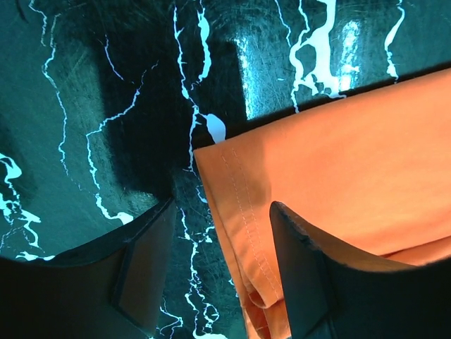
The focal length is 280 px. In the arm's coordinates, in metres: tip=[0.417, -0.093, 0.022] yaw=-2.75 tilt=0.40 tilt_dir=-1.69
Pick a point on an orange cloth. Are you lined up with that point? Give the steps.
Orange cloth: at (359, 164)
Going straight down, the gripper lands at: (222, 206)
Error right in the image ≈ 0.080 m
Error up in the image ≈ 0.018 m
Image right, in the arm's axes = (cos(yaw), sin(yaw)) = (cos(-2.75), sin(-2.75)) = (-0.924, -0.382)
Image up, in the arm's axes = (-sin(yaw), cos(yaw)) = (0.382, -0.924)
Move = error right · image right + error up · image up = 0.080 · (-0.924, -0.382) + 0.018 · (0.382, -0.924) = (-0.067, -0.047) m
New position = tip + move = (0.417, -0.093) + (-0.067, -0.047) = (0.350, -0.140) m
Distance to move = √((-0.067)² + (-0.047)²) = 0.082 m
Lined up (within 0.02 m)? 0.082 ≥ 0.02, so no
